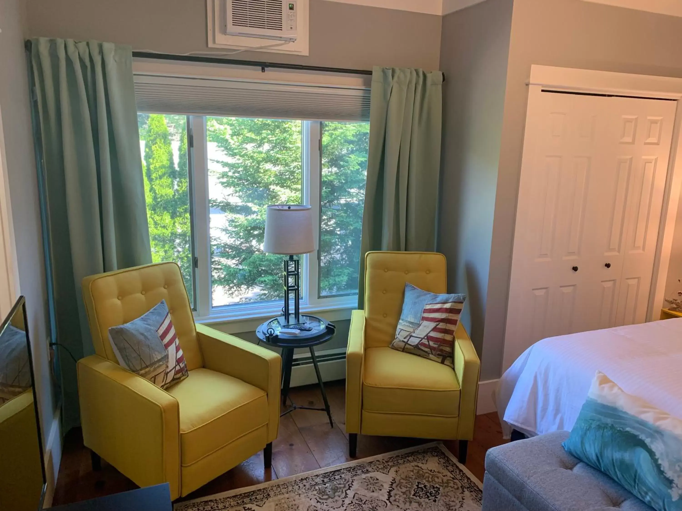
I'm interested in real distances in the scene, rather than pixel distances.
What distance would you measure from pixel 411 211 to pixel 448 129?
569 mm

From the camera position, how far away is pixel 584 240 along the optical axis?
2.94 metres

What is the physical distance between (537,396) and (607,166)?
150 centimetres

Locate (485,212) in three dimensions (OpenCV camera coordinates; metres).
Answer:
(0.81, -0.24, 2.78)

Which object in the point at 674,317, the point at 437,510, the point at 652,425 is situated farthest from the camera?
the point at 674,317

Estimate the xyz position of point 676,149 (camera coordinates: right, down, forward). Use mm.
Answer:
(2026, -643, 3006)

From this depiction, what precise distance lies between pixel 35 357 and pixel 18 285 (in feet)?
1.31

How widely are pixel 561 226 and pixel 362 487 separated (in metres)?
1.80

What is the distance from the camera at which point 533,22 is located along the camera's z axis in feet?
8.45

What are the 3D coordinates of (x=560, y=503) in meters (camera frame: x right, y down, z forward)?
(0.67, 0.75, 1.51)

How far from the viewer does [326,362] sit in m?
3.21

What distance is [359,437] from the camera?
2666mm

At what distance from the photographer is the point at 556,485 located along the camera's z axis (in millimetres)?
1571

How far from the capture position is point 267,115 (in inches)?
109

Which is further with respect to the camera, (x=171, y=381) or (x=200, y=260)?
(x=200, y=260)

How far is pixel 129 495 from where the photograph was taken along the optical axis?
1.45 m

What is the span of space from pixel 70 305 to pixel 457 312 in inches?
78.2

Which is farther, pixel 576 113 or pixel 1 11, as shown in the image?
pixel 576 113

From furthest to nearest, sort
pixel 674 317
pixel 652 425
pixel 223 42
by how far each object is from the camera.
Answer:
pixel 674 317 → pixel 223 42 → pixel 652 425

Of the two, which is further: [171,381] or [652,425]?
[171,381]

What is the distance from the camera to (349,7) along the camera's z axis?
2809mm

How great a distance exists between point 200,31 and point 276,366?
173 centimetres

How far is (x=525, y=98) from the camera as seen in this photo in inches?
104
